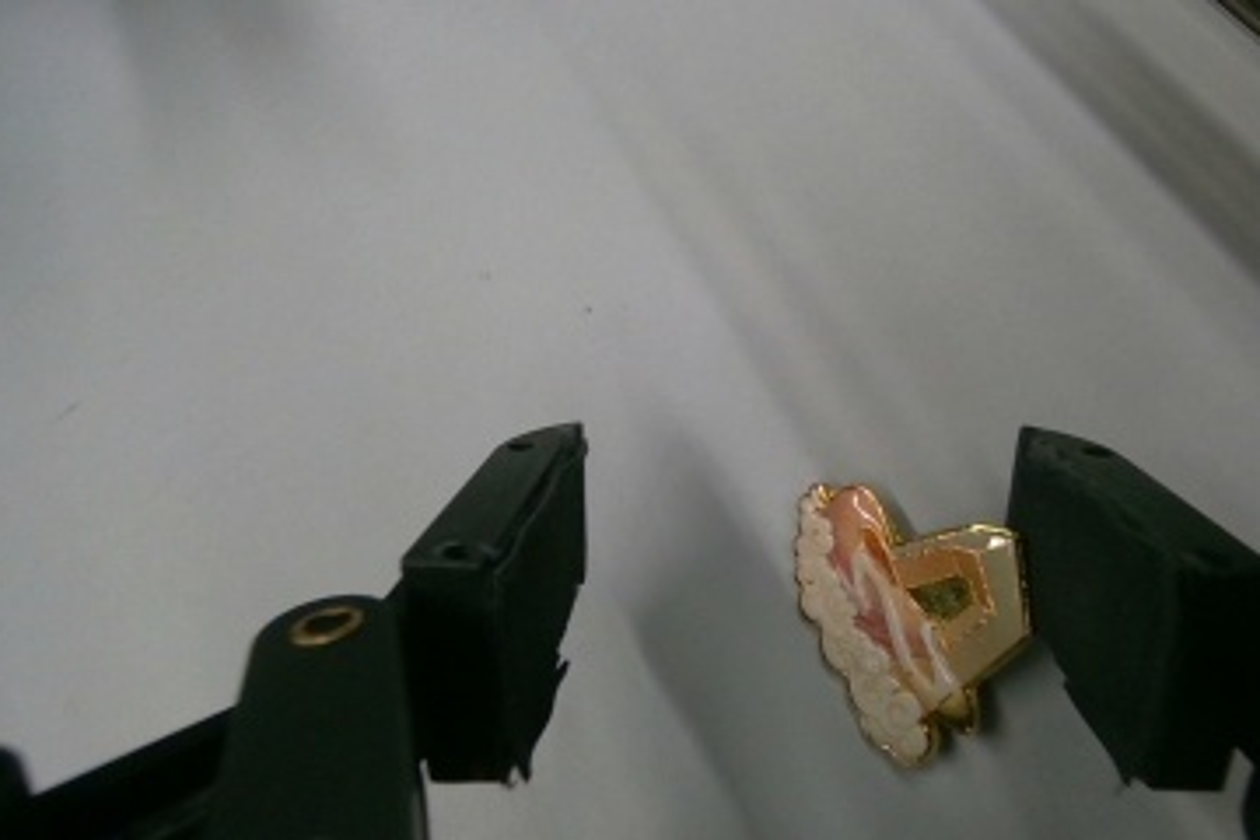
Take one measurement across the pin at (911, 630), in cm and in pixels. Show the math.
True span ≈ 2.9 cm
Endpoints: (911, 540), (911, 764)
Span in pixels = 764 - 540 = 224 px
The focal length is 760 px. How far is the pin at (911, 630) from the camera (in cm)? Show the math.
Distance = focal length * true span / span in pixels = 760 * 2.9 / 224 = 9.8 cm
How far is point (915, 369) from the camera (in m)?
0.118
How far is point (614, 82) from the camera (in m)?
0.149
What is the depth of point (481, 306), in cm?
13.8
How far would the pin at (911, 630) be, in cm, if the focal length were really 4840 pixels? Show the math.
Distance = focal length * true span / span in pixels = 4840 * 2.9 / 224 = 62.7 cm
